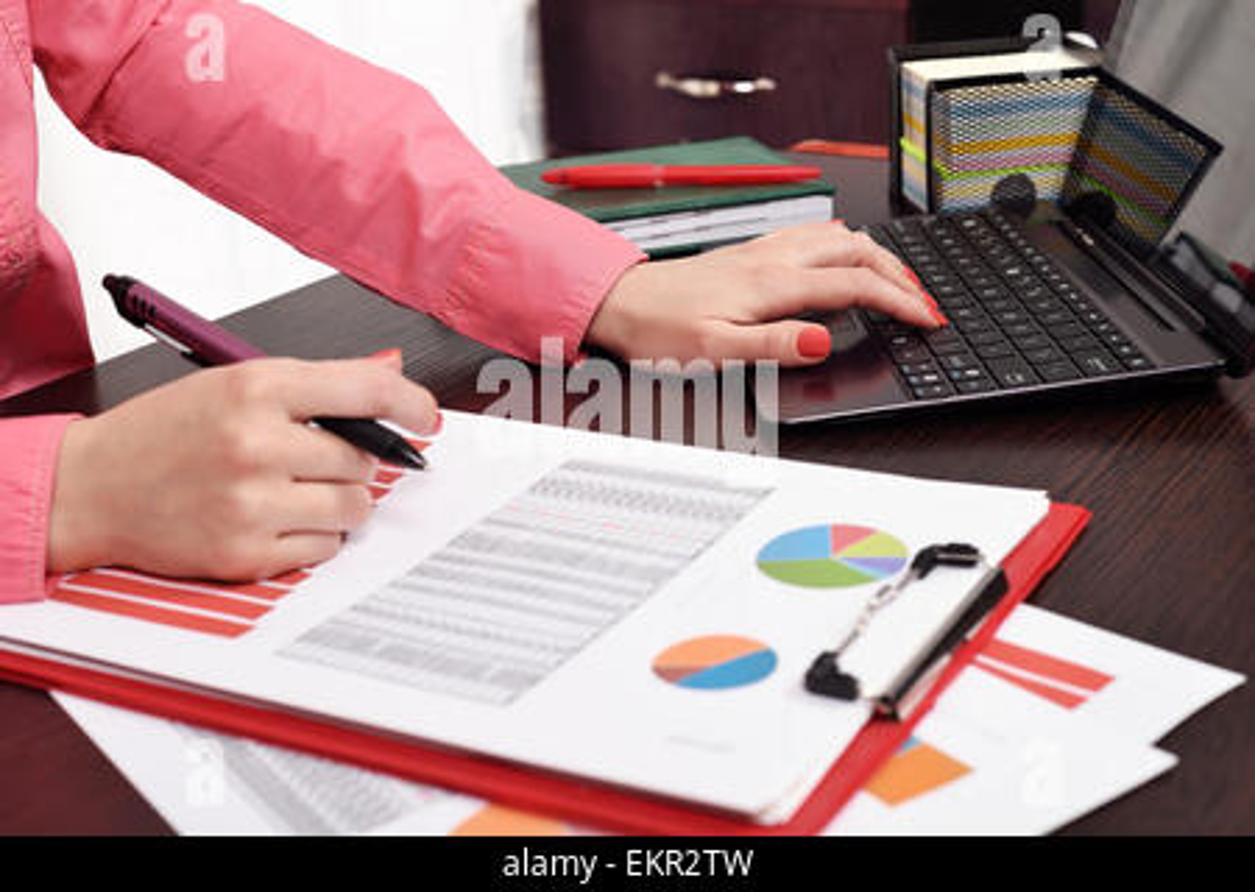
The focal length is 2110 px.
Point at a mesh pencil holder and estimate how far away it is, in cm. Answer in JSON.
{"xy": [1041, 146], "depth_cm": 101.2}
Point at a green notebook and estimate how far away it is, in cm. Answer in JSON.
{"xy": [687, 202], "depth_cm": 98.2}
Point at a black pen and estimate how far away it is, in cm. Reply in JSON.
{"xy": [238, 349], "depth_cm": 80.5}
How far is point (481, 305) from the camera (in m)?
0.904
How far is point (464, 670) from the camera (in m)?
0.668
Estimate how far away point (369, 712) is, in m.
0.654
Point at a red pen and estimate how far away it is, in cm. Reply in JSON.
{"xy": [676, 177], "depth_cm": 101.5}
